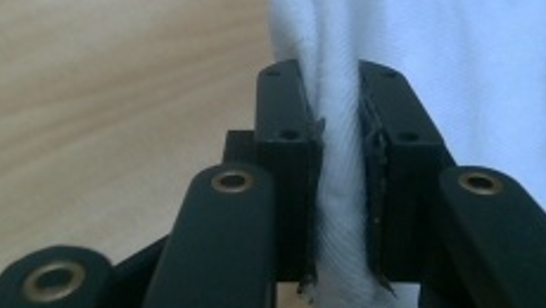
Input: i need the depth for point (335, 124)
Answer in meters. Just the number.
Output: 0.100
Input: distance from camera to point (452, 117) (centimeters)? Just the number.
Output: 12.4
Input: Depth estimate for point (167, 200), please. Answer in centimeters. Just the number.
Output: 16.7
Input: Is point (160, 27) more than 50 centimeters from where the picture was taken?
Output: No.
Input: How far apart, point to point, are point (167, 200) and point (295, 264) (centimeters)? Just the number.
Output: 8.8
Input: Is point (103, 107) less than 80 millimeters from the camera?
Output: No.
